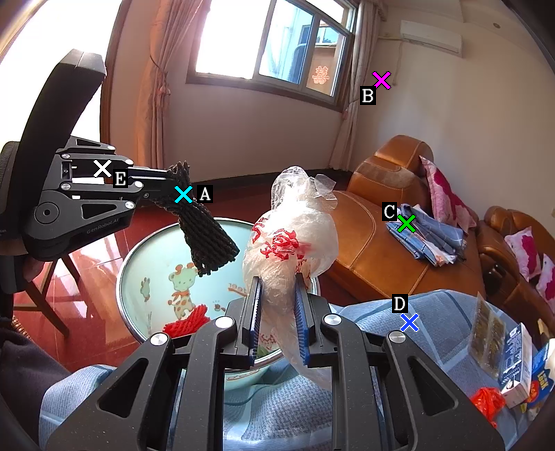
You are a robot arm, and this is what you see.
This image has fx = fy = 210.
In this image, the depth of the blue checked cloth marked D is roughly 18 centimetres.
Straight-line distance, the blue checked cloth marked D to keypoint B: 288 centimetres.
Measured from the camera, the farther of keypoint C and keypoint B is keypoint B.
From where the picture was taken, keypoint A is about 20 centimetres away.
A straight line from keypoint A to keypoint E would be 9 centimetres long.
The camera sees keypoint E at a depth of 13 centimetres.
